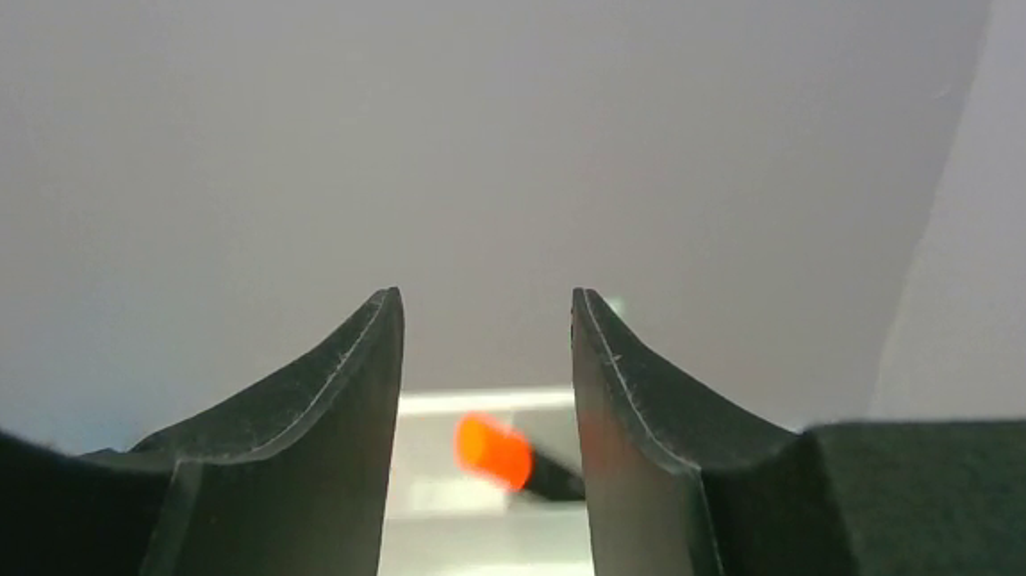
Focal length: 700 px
How wide does the hand have to open to take the orange cap? I need it in centimeters.
2 cm
The orange cap — depth?
[1] 15 cm
[2] 7 cm
[3] 4 cm
[4] 31 cm
[4] 31 cm
